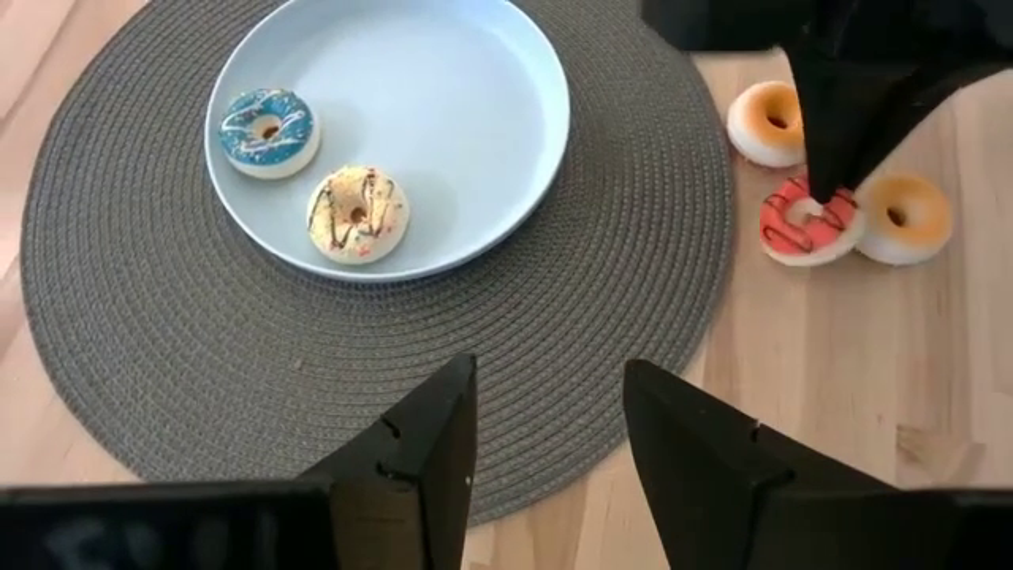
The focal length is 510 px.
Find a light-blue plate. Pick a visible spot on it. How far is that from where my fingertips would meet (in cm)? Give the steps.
Where the fingertips would meet: at (558, 380), depth ≈ 11.0 cm
Light-blue plate: at (461, 95), depth ≈ 27.9 cm
Forward = object depth - fingertip depth = 27.9 - 11.0 = 16.9 cm
Right of the fingertips ≈ -3.7 cm
Down from the fingertips ≈ -12.5 cm
Straight-line distance = sqrt(forward^2 + right^2 + down^2) = sqrt(16.9^2 + (-3.7)^2 + (-12.5)^2) = 21.3 cm
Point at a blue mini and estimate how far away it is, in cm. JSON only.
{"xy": [266, 130], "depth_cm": 26.1}
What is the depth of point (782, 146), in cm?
25.5
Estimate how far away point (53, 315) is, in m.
0.240
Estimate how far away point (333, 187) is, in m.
0.240
